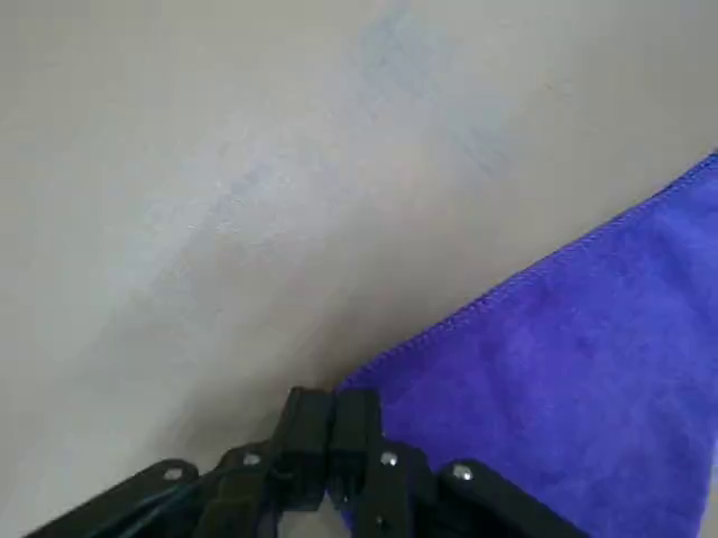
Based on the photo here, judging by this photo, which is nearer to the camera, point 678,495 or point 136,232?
point 136,232

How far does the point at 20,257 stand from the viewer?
160 mm

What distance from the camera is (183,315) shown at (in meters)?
0.171

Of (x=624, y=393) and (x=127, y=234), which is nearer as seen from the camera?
(x=127, y=234)

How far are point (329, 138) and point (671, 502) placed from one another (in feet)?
0.773

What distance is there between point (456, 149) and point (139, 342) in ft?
0.504

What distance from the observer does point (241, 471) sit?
0.316ft

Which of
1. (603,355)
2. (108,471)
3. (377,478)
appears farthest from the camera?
(603,355)

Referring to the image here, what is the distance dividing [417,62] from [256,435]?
0.172 meters

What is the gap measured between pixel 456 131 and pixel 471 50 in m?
0.038

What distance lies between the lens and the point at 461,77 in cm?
19.2

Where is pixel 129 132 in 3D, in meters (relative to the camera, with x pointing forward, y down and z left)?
(0.167, -0.055, 0.090)

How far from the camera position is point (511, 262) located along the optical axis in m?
0.196

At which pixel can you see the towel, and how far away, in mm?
[583,371], 199 mm

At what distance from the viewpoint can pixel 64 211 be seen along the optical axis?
16.3cm

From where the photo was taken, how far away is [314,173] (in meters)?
0.180

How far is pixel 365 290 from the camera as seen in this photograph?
18.4 cm

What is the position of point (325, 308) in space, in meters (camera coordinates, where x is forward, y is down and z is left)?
(0.181, 0.015, 0.015)
